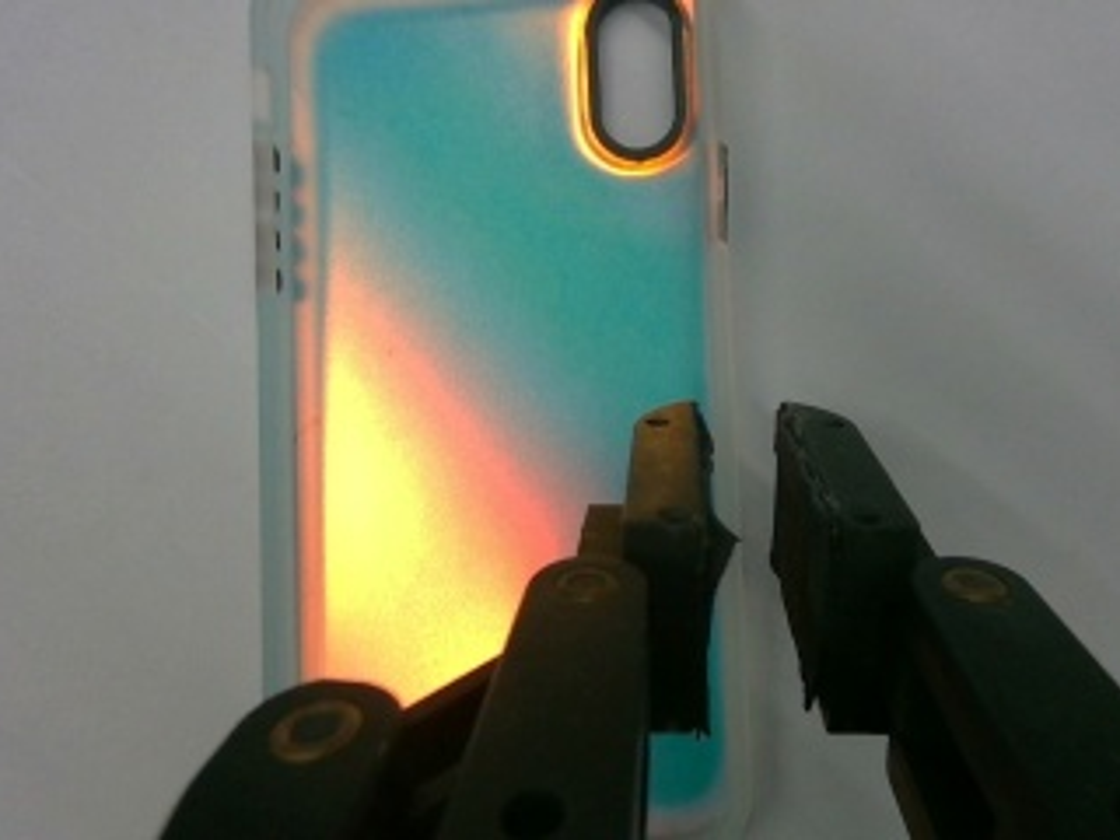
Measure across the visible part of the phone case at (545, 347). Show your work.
Actual size ≈ 7.7 cm
Opposite edges: (259, 353), (721, 344)
Size in pixels = √((721 - 259)² + (353 - 344)²) = 462 px
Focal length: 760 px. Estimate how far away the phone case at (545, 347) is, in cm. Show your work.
Depth = focal length · actual size / size in pixels = 760 · 7.7 / 462 = 12.7 cm
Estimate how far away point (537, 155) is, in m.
0.126
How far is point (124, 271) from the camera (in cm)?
12.7
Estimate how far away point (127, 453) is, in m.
0.126
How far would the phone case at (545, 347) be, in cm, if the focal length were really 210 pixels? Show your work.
Depth = focal length · actual size / size in pixels = 210 · 7.7 / 462 = 3.5 cm
